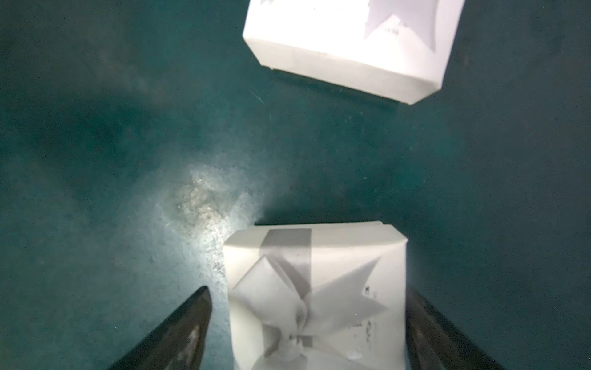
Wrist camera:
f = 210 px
Prompt: How far is the box at <325, 256> from the tool's pointing line, up or down, in the wrist camera image (centimeters)? Use signs: + is down.
Response: -3.1

Prompt: What left-right shift would put the TCP in line with the box at <325, 256> (centimeters)? Count right as positive.
Response: 0.8

Prompt: what depth is the box at <325, 256> at
Measure in centimeters.
Response: 7.6

